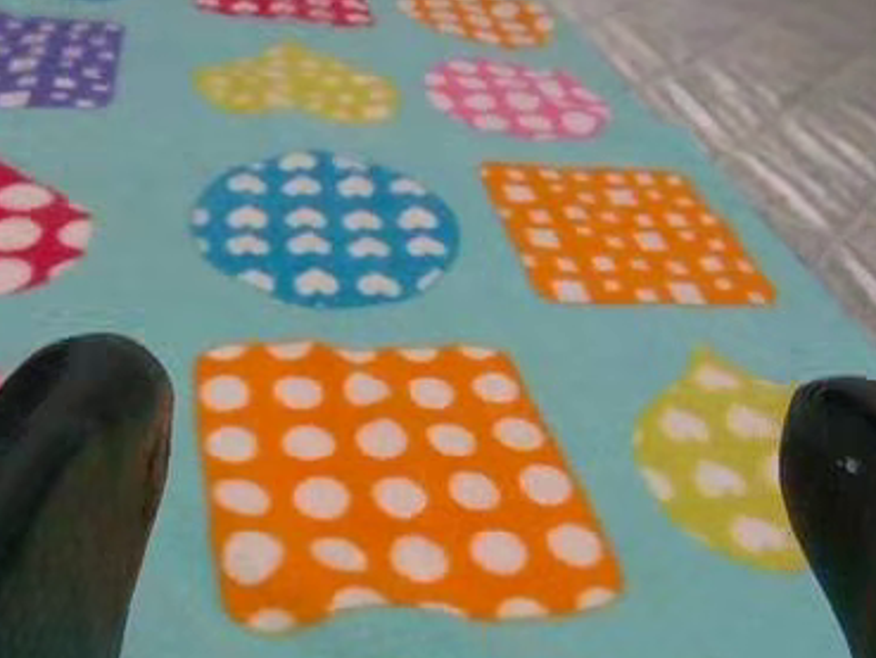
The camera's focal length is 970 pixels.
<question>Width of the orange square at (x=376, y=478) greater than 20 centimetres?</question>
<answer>no</answer>
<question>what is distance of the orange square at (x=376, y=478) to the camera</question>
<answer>352 millimetres</answer>
